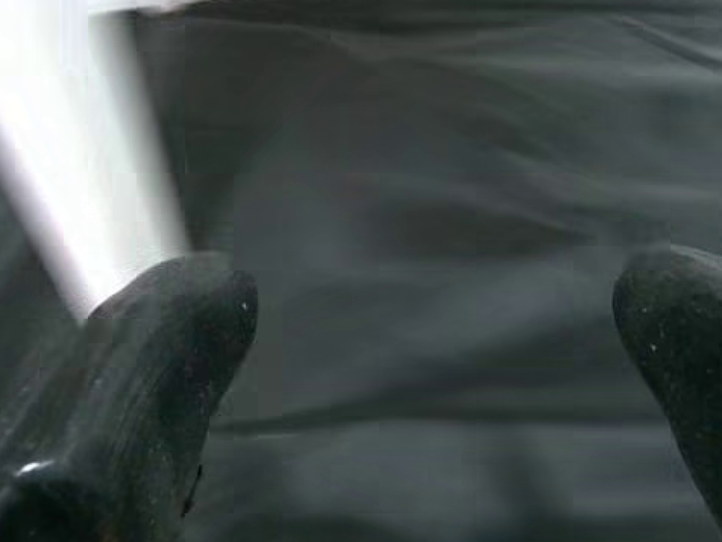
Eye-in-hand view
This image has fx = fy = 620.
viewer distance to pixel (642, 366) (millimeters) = 93
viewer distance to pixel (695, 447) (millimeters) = 79
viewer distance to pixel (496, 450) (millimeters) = 167
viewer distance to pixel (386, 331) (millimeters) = 201
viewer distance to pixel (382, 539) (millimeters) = 152
